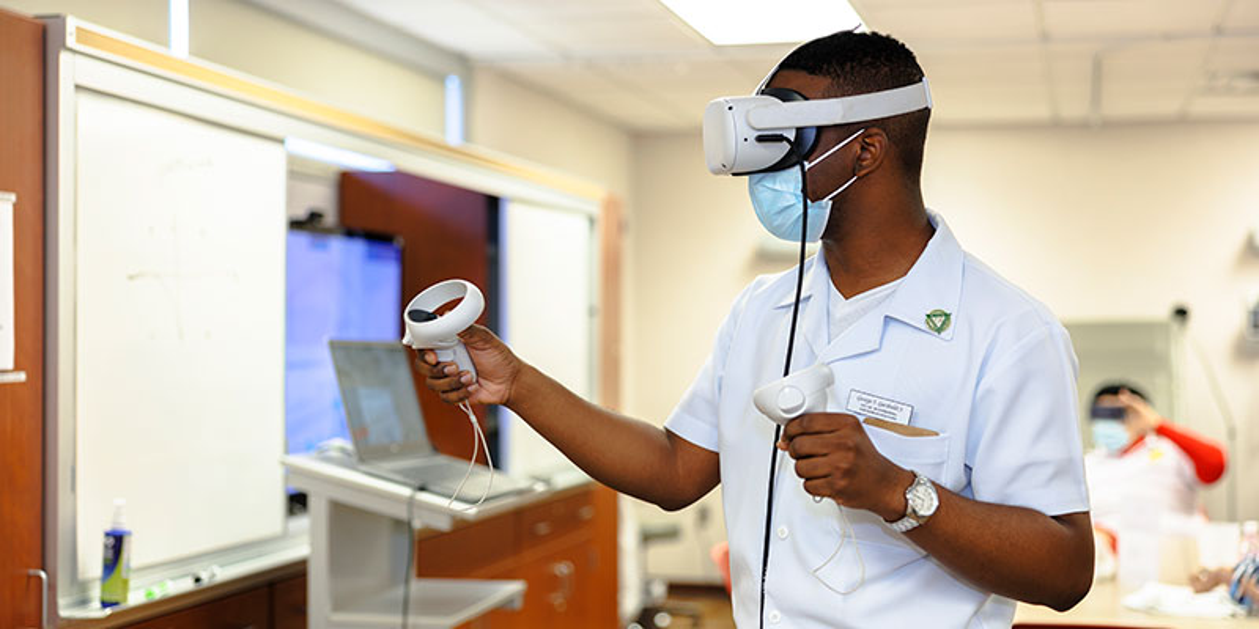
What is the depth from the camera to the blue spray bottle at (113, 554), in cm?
258.2
